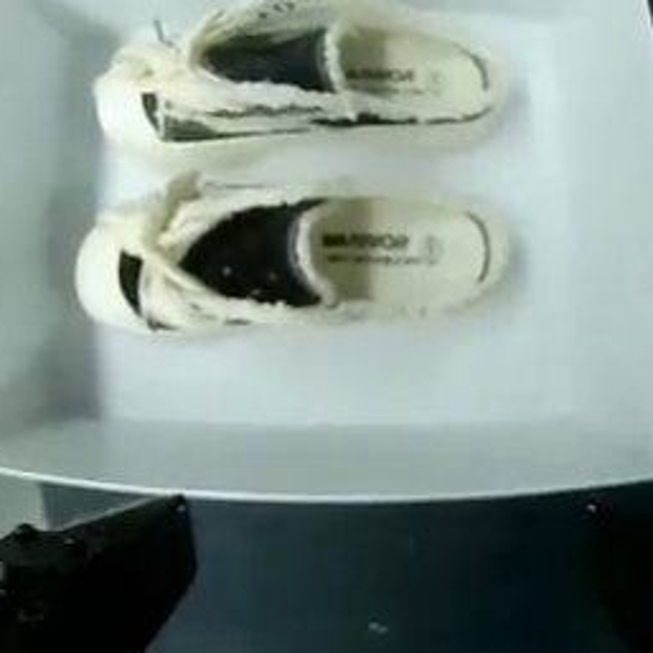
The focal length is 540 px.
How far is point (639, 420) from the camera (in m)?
0.243
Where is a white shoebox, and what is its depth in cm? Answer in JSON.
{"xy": [539, 387], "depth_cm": 34.8}
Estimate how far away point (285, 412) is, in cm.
34.7
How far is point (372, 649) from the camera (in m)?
0.350
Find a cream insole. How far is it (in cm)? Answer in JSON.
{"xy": [387, 252], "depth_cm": 31.7}
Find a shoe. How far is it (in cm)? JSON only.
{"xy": [196, 255], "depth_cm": 27.6}
